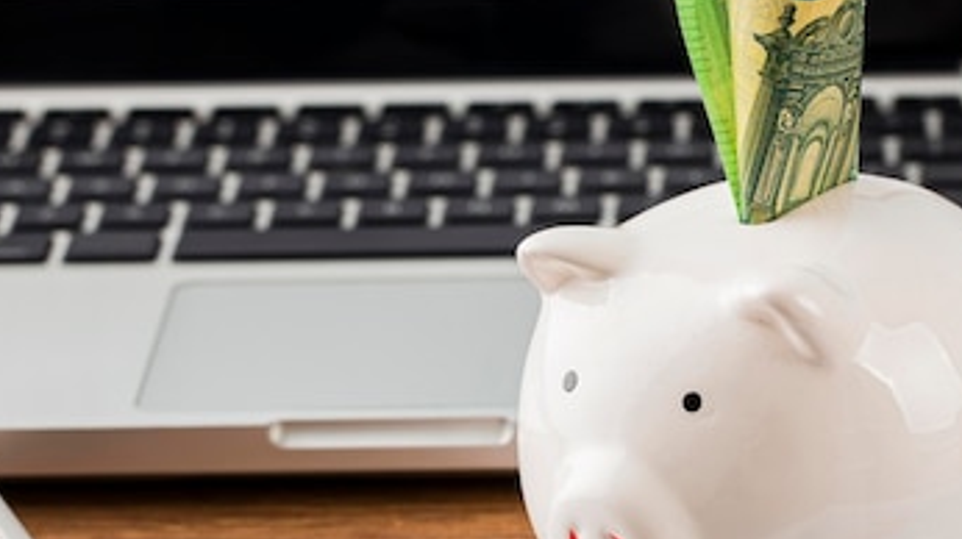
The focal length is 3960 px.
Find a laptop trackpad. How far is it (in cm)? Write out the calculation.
Pixel: (343, 348)
Edge pixels: (154, 354), (526, 340)
Span in the image = √((526 − 154)² + (354 − 340)²) = 372 px
Real span ≈ 7.7 cm
Depth = focal length × real span / span in the image = 3960 × 7.7 / 372 = 82.0 cm
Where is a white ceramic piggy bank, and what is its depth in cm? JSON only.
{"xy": [785, 434], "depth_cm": 64.6}
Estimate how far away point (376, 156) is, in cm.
89.3
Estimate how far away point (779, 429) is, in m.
0.646
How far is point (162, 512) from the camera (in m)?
0.788
